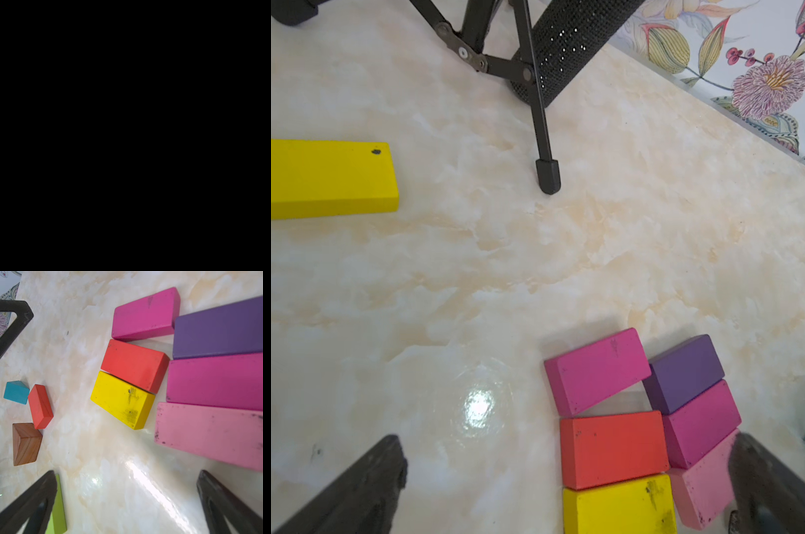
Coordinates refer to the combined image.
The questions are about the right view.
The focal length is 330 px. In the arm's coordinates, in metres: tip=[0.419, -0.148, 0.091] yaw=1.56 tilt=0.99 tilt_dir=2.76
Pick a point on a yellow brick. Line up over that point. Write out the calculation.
Yellow brick: at (617, 520)
Where the gripper would land: (487, 444)
Error right in the image ≈ 0.064 m
Error up in the image ≈ -0.032 m
Image right, in the arm's axes = (cos(yaw), sin(yaw)) = (cos(1.56), sin(1.56)) = (0.011, 1.000)
Image up, in the arm's axes = (-sin(yaw), cos(yaw)) = (-1.000, 0.011)
Move = error right × image right + error up × image up = 0.064 × (0.011, 1.000) + (-0.032) × (-1.000, 0.011) = (0.033, 0.064) m
Goal = tip + move = (0.419, -0.148) + (0.033, 0.064) = (0.452, -0.084) m
Length of the move = √(0.033² + 0.064²) = 0.072 m
Lined up to begin with (within 0.02 m)? 0.072 ≥ 0.02, so no
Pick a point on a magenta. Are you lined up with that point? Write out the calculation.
Magenta: at (596, 369)
Where the gripper would land: (487, 444)
Error right in the image ≈ 0.054 m
Error up in the image ≈ 0.035 m
Image right, in the arm's axes = (cos(yaw), sin(yaw)) = (cos(1.56), sin(1.56)) = (0.011, 1.000)
Image up, in the arm's axes = (-sin(yaw), cos(yaw)) = (-1.000, 0.011)
Move = error right × image right + error up × image up = 0.054 × (0.011, 1.000) + 0.035 × (-1.000, 0.011) = (-0.034, 0.054) m
Goal = tip + move = (0.419, -0.148) + (-0.034, 0.054) = (0.385, -0.094) m
Length of the move = √((-0.034)² + 0.054²) = 0.064 m
Lined up (within 0.02 m)? 0.064 ≥ 0.02, so no
